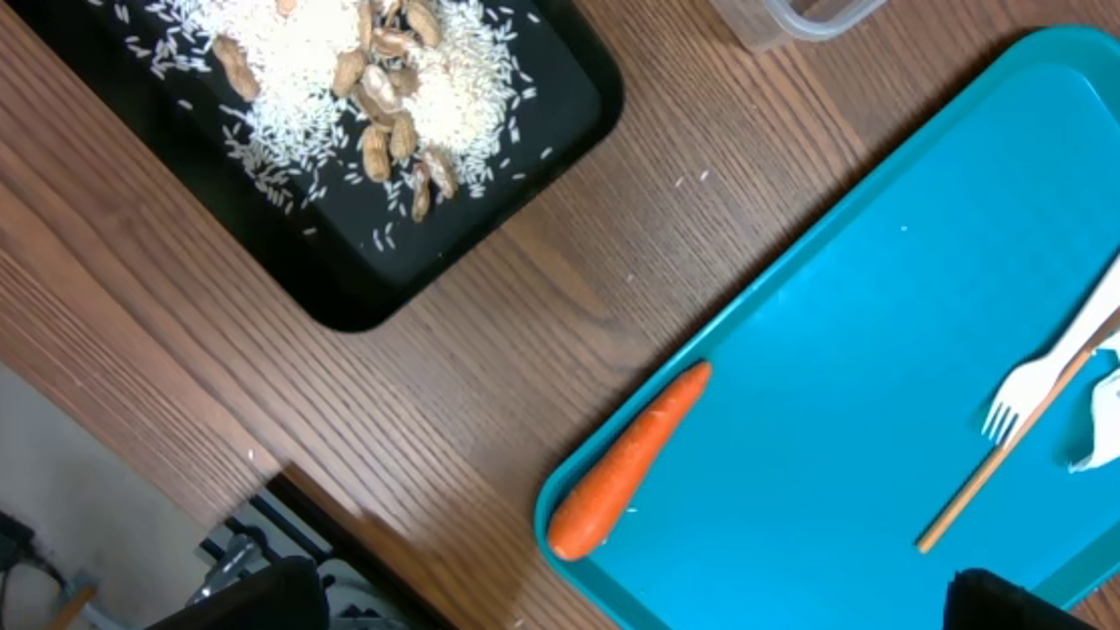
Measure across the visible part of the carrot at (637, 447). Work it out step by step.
Actual span ≈ 13.4 cm
Edges: (558, 554), (703, 361)
Span in pixels = sqrt((703 - 558)^2 + (554 - 361)^2) = 241 px
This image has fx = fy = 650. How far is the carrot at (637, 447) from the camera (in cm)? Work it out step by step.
Distance = focal length * actual span / span in pixels = 650 * 13.4 / 241 = 36.1 cm
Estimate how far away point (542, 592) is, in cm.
40.0
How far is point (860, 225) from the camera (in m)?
0.353
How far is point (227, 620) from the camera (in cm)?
7.3
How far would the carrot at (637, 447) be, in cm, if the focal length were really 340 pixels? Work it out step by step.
Distance = focal length * actual span / span in pixels = 340 * 13.4 / 241 = 18.9 cm
